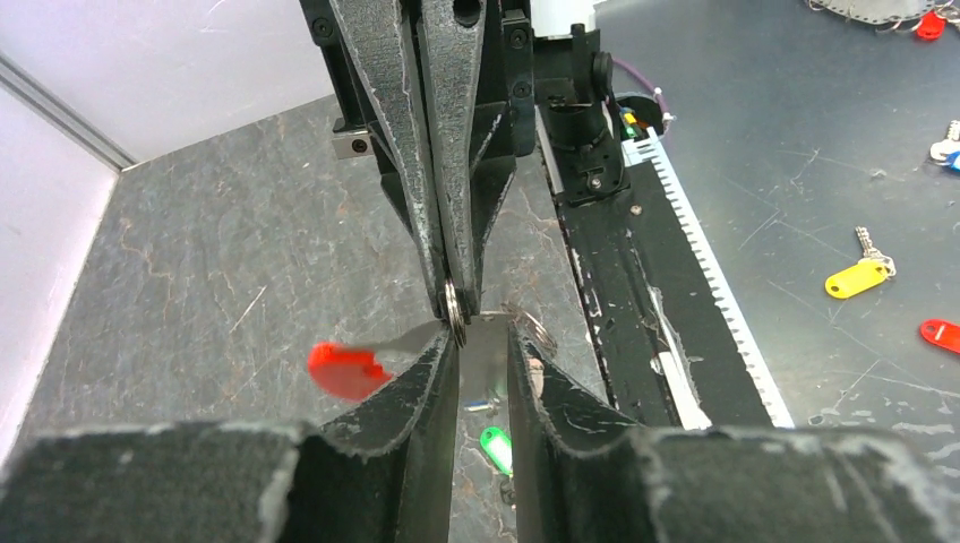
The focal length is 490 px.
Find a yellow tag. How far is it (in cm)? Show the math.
Position in the image: (865, 274)
Opposite edges: (828, 293), (882, 266)
Size in the image = sqrt((882 - 828)**2 + (293 - 266)**2) = 60 px
True size ~ 5.0 cm
Distance = focal length * true size / size in the image = 490 * 5.0 / 60 = 40.8 cm
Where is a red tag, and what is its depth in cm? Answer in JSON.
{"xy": [931, 333], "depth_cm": 37.7}
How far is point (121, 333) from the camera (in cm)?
63.7
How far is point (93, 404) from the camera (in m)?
0.59
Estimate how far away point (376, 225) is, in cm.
60.8
